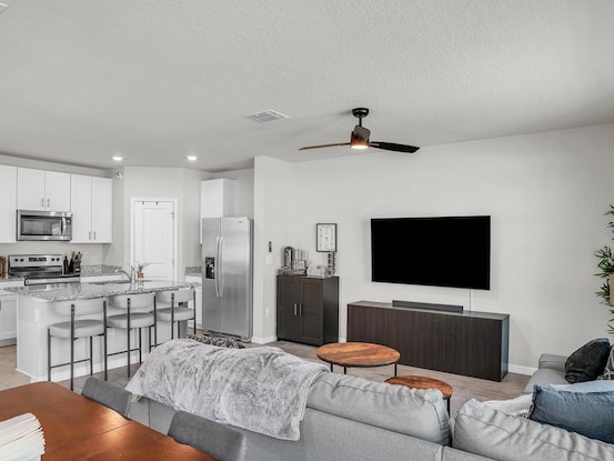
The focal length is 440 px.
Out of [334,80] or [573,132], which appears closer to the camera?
[334,80]

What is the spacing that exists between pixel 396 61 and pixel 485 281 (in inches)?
122

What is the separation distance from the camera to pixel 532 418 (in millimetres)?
1848

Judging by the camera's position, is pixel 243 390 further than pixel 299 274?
No

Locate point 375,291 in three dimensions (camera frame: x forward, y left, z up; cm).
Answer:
(594, -91, -81)

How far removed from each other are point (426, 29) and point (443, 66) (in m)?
0.58

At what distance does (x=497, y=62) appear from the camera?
296 cm

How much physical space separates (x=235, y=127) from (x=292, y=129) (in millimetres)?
590

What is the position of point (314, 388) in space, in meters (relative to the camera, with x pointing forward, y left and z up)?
(2.03, -0.03, -0.72)

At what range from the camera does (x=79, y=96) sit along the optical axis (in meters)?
3.51

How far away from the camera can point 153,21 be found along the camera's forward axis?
92.1 inches

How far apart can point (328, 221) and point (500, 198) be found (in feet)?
7.46

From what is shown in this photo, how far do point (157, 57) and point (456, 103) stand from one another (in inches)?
97.6

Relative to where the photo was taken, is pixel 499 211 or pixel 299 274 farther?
pixel 299 274

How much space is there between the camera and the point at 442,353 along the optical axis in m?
4.96

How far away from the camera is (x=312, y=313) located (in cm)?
597

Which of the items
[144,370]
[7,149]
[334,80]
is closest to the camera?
[144,370]

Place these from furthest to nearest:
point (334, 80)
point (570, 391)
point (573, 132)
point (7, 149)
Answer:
1. point (7, 149)
2. point (573, 132)
3. point (334, 80)
4. point (570, 391)

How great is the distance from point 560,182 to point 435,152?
4.53 ft

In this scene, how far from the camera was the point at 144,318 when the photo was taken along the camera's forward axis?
4619mm

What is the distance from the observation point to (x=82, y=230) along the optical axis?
22.3ft

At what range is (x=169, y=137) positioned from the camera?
4989mm

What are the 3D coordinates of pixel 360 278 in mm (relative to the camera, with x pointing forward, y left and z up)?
(6068, -720, -649)
